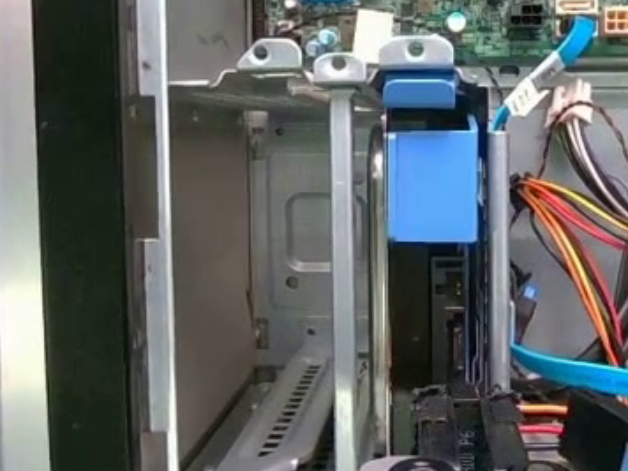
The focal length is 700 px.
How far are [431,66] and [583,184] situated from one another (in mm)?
166

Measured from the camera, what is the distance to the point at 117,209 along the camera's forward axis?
0.517 ft

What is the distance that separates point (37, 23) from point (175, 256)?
3.70 inches

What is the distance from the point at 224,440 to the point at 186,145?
100 mm

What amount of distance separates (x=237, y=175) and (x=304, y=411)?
0.104m

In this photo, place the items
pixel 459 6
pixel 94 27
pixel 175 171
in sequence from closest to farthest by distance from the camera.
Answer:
1. pixel 94 27
2. pixel 175 171
3. pixel 459 6

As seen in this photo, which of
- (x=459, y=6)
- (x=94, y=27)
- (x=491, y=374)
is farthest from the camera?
(x=459, y=6)

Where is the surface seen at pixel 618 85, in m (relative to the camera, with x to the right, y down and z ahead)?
(0.132, -0.065, 0.285)

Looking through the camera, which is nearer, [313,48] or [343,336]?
[343,336]

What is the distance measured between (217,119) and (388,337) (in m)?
0.135

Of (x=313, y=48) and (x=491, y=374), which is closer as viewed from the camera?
(x=491, y=374)

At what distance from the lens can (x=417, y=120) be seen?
16.3 cm

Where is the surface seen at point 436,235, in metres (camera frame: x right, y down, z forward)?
(0.029, 0.000, 0.162)

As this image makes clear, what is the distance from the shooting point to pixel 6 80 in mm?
346

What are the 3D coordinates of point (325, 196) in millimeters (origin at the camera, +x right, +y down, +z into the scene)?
(6, -18, 322)

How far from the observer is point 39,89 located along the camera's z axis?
15.6 cm

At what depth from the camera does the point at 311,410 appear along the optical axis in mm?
261

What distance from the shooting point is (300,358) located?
32.4cm

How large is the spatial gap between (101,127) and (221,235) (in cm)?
13.0

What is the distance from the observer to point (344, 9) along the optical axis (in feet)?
0.956

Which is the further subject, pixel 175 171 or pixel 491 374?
pixel 175 171

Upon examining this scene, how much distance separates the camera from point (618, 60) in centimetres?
28.2

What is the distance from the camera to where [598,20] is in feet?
0.888
